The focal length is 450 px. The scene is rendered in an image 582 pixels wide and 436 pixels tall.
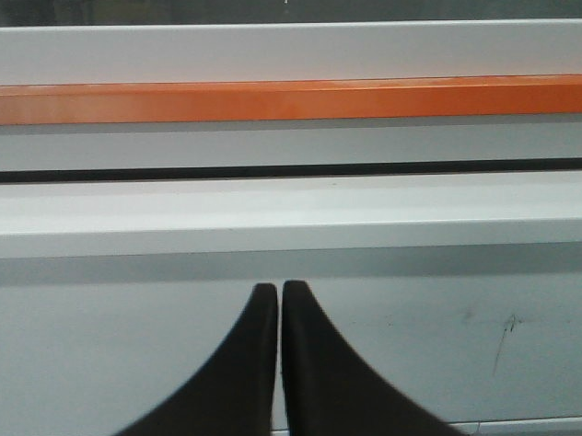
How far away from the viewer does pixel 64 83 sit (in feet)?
0.983

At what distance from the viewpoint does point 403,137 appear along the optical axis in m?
0.327

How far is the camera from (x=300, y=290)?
111 millimetres

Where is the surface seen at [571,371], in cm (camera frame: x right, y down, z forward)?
(22.6, 12.3, 37.5)

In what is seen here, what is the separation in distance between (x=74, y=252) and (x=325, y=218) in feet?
0.542

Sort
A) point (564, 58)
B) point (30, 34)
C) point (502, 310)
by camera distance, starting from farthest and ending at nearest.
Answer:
point (502, 310) → point (564, 58) → point (30, 34)

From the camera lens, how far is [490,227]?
302 mm

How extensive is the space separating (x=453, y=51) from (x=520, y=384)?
0.271m

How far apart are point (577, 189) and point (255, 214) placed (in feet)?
0.759

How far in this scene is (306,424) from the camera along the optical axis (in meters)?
0.063

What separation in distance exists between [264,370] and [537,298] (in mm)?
323

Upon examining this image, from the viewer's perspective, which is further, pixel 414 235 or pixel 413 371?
pixel 413 371

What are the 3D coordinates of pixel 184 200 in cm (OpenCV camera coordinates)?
(-7.4, -1.2, 30.9)

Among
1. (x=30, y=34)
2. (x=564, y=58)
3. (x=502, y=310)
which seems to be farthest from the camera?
(x=502, y=310)

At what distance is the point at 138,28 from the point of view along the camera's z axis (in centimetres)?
28.7

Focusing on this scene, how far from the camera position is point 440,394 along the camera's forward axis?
378 millimetres

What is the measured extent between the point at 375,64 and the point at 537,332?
0.780 feet

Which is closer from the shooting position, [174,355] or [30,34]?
[30,34]

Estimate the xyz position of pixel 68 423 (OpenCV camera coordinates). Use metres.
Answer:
(-0.186, 0.172, 0.379)

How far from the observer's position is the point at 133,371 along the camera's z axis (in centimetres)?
35.2

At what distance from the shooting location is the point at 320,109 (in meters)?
0.297

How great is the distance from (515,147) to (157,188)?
26.5cm
